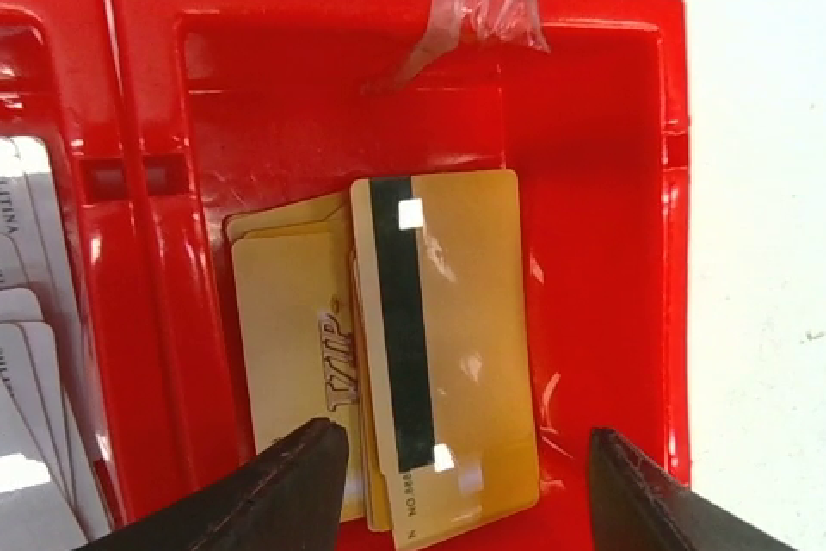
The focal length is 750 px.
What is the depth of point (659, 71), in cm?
16.7
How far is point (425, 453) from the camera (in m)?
0.223
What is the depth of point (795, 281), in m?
0.302
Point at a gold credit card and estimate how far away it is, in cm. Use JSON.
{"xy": [439, 224], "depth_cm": 21.5}
